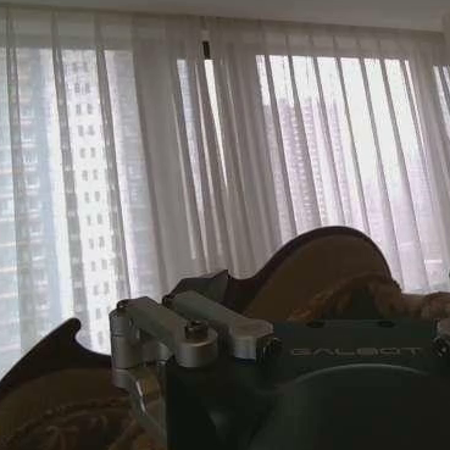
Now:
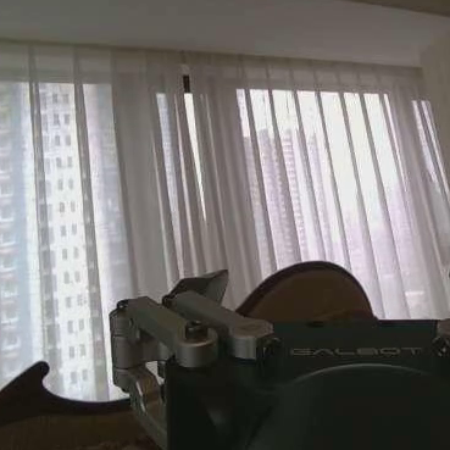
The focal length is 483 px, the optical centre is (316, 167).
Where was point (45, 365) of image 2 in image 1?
[77, 321]
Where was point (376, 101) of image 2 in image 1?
[397, 68]
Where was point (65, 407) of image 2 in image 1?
[97, 360]
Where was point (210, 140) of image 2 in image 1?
[230, 108]
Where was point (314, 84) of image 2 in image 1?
[333, 50]
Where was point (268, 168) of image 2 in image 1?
[288, 136]
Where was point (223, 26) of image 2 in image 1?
out of view
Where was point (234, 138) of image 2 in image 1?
[254, 105]
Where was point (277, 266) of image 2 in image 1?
[297, 231]
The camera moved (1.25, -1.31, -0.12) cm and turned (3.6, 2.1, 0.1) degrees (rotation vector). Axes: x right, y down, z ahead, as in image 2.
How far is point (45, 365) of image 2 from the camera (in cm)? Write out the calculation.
Match in image 1: (77, 321)
Lens distortion: small
With the camera's turn undone = (77, 321) rotated by (-3.6, -2.1, -0.1) degrees = (49, 359)
Shift in y = 359 - 365 = -6 px, too small to triangulate
Estimated depth ~ 159.6 cm
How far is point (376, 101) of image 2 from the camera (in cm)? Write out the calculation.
Match in image 1: (397, 68)
Lens distortion: small
With the camera's turn undone = (397, 68) rotated by (-3.6, -2.1, -0.1) degrees = (378, 100)
Shift in x = 378 - 376 = 2 px, too small to triangulate
Estimated depth ~ 339.1 cm
